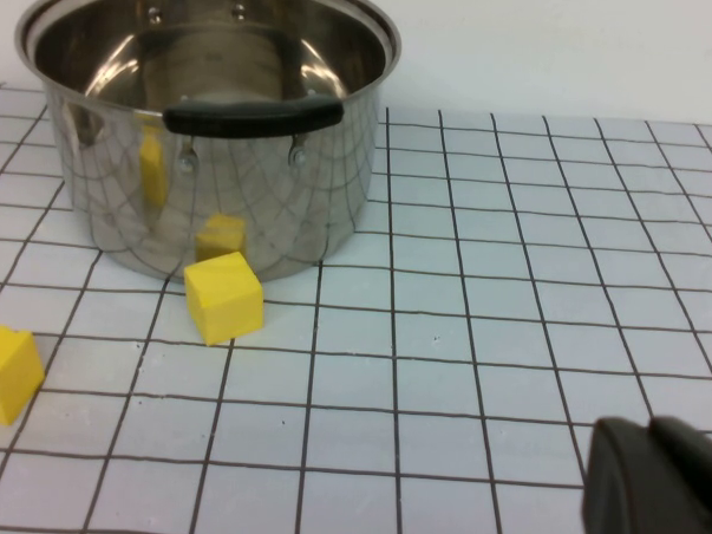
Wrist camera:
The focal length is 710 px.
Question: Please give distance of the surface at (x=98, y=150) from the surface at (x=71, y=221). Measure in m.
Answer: They're about 0.137m apart.

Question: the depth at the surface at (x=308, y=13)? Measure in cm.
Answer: The surface at (x=308, y=13) sits about 54.1cm away.

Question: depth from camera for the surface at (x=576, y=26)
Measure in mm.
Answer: Roughly 672mm from the viewpoint.

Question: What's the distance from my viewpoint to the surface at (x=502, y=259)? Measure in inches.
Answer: Approximately 21.6in.

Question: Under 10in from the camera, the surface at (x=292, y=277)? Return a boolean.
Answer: False

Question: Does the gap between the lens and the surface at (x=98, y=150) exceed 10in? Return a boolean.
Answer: True

